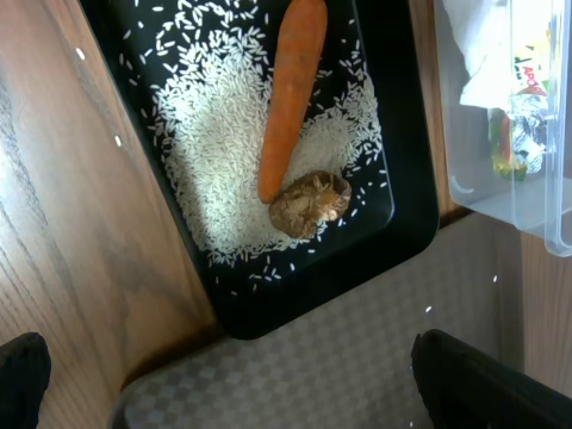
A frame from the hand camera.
which way to nudge the arm for the shallow black tray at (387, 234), left or right
Return JSON.
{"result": "right"}
Is the target, the carrot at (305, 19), left or right of where the fingers are? Return JSON.
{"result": "right"}
For the carrot, give the up-or-down offset from the gripper's boresight in the wrist image. Report lengths in centimeters. Return JSON. Count down as positive.
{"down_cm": -7.6}
